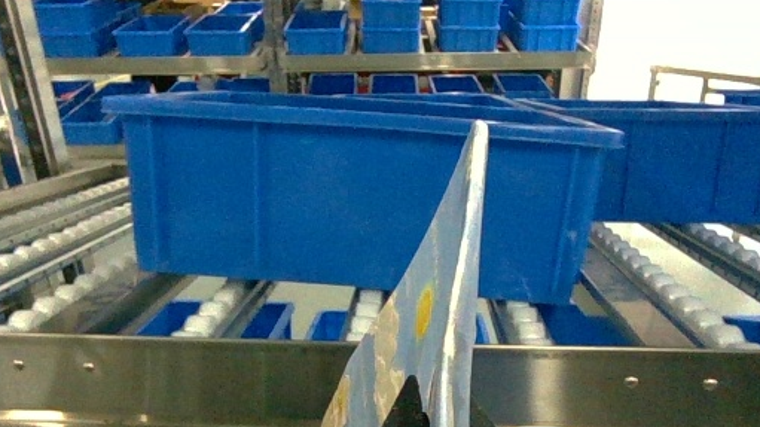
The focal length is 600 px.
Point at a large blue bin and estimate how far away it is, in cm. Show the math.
Position in the image: (259, 176)
Opposite edges: (130, 171), (593, 208)
Apparent span = sqrt((593 - 130)**2 + (208 - 171)**2) = 464 px
Real span ~ 43.6 cm
Depth = focal length * real span / apparent span = 600 * 43.6 / 464 = 56.4 cm
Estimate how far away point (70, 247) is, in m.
0.89
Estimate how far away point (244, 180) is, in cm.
56.0
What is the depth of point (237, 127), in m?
0.54
